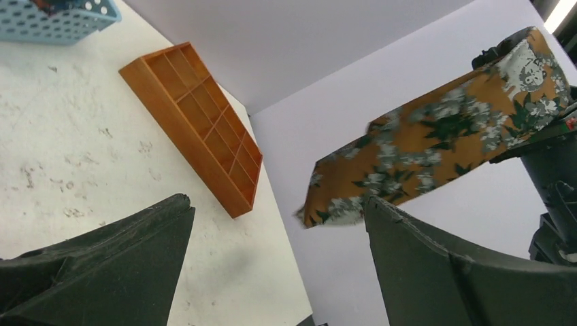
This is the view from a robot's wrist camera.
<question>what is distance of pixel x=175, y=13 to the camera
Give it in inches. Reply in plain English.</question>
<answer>Depth: 26 inches.</answer>
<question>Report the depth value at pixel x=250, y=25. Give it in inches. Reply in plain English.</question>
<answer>29 inches or so.</answer>
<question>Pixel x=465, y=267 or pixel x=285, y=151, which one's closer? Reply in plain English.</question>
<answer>Pixel x=465, y=267, by the look of it.</answer>
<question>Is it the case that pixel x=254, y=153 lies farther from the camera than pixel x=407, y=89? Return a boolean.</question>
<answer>false</answer>
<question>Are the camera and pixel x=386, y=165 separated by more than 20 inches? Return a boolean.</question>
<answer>false</answer>
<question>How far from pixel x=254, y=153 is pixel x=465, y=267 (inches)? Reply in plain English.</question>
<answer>roughly 30 inches</answer>
